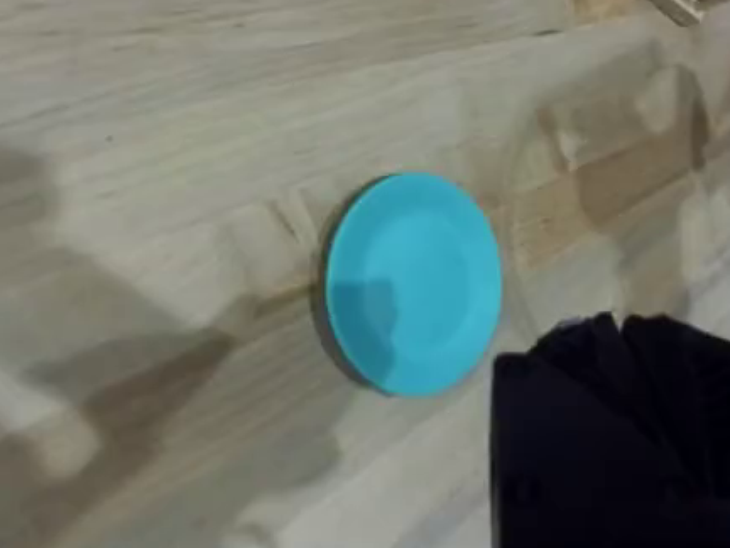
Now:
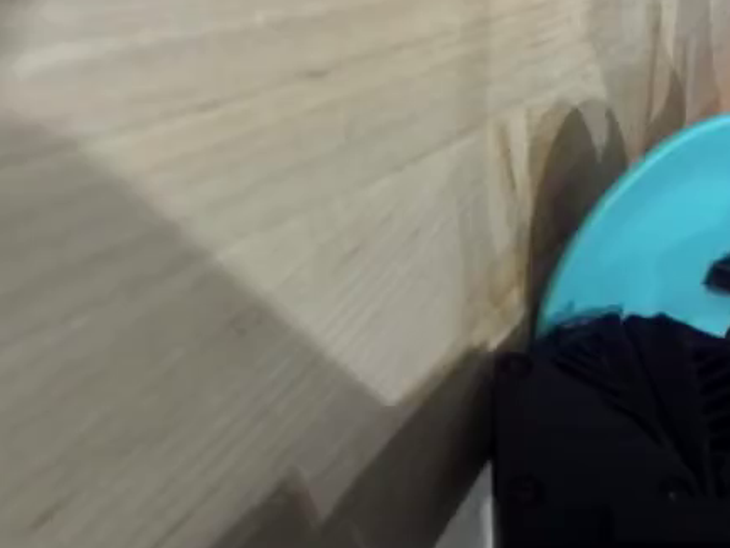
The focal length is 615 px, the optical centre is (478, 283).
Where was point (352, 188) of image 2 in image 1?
[140, 242]
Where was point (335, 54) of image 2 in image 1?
[120, 186]
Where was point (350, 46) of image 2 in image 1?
[130, 181]
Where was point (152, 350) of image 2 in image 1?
[27, 307]
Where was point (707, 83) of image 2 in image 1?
[610, 135]
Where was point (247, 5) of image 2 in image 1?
[65, 177]
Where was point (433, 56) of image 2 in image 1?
[196, 175]
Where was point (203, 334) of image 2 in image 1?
[53, 302]
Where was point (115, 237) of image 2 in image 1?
[8, 265]
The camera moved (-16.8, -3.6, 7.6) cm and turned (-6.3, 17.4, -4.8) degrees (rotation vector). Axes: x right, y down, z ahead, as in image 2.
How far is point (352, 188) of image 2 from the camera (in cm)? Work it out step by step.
In image 1: (140, 242)
Lens distortion: small
With the camera's turn undone = (140, 242) rotated by (6.3, -17.4, 4.8) degrees = (-164, 106)
Parallax in x = -164 - 352 = -516 px
Pixels from centre = -164 - 478 = -642 px
Depth = (focal length * move right - pixels from centre * move ahead) / parallax = (615 * (-16.8) - (-642) * 7.6) / (-516) = (-10332 - (-4879.2)) / (-516) = -5452.8 / (-516) = 10.6 cm
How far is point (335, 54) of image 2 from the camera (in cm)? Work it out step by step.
In image 1: (120, 186)
Lens distortion: small
With the camera's turn undone = (120, 186) rotated by (6.3, -17.4, 4.8) degrees = (-197, 27)
Parallax in x = -197 - 335 = -532 px
Pixels from centre = -197 - 478 = -675 px
Depth = (focal length * move right - pixels from centre * move ahead) / parallax = (615 * (-16.8) - (-675) * 7.6) / (-532) = (-10332 - (-5130)) / (-532) = -5202 / (-532) = 9.8 cm
